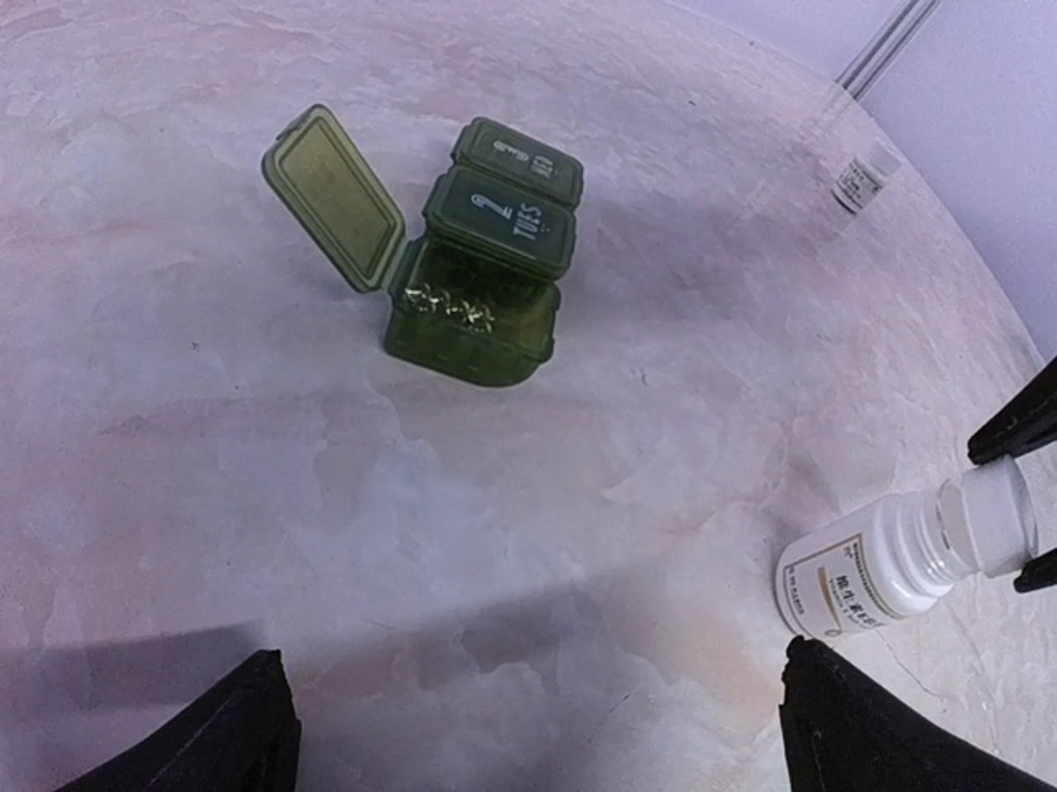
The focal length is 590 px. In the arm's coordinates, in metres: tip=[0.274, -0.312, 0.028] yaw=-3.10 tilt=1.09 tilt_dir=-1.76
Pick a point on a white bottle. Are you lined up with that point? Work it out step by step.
White bottle: at (882, 565)
Going straight down, the gripper lands at: (493, 694)
Error right in the image ≈ 0.084 m
Error up in the image ≈ 0.022 m
Image right, in the arm's axes = (cos(yaw), sin(yaw)) = (cos(-3.10), sin(-3.10)) = (-0.999, -0.042)
Image up, in the arm's axes = (-sin(yaw), cos(yaw)) = (0.042, -0.999)
Move = error right · image right + error up · image up = 0.084 · (-0.999, -0.042) + 0.022 · (0.042, -0.999) = (-0.083, -0.026) m
Goal = tip + move = (0.274, -0.312) + (-0.083, -0.026) = (0.191, -0.338) m
Distance to move = √((-0.083)² + (-0.026)²) = 0.087 m
Lined up (within 0.02 m)? 0.087 ≥ 0.02, so no
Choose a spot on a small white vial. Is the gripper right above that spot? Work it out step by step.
Small white vial: at (867, 174)
Going straight down, the gripper lands at: (493, 694)
Error right in the image ≈ 0.233 m
Error up in the image ≈ 0.281 m
Image right, in the arm's axes = (cos(yaw), sin(yaw)) = (cos(-3.10), sin(-3.10)) = (-0.999, -0.042)
Image up, in the arm's axes = (-sin(yaw), cos(yaw)) = (0.042, -0.999)
Move = error right · image right + error up · image up = 0.233 · (-0.999, -0.042) + 0.281 · (0.042, -0.999) = (-0.221, -0.291) m
Goal = tip + move = (0.274, -0.312) + (-0.221, -0.291) = (0.053, -0.603) m
Distance to move = √((-0.221)² + (-0.291)²) = 0.365 m
Lined up (within 0.02 m)? 0.365 ≥ 0.02, so no
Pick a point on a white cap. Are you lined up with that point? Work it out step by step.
White cap: at (1000, 515)
Going straight down, the gripper lands at: (493, 694)
Error right in the image ≈ 0.091 m
Error up in the image ≈ 0.021 m
Image right, in the arm's axes = (cos(yaw), sin(yaw)) = (cos(-3.10), sin(-3.10)) = (-0.999, -0.042)
Image up, in the arm's axes = (-sin(yaw), cos(yaw)) = (0.042, -0.999)
Move = error right · image right + error up · image up = 0.091 · (-0.999, -0.042) + 0.021 · (0.042, -0.999) = (-0.090, -0.025) m
Goal = tip + move = (0.274, -0.312) + (-0.090, -0.025) = (0.184, -0.337) m
Distance to move = √((-0.090)² + (-0.025)²) = 0.093 m
Lined up (within 0.02 m)? 0.093 ≥ 0.02, so no
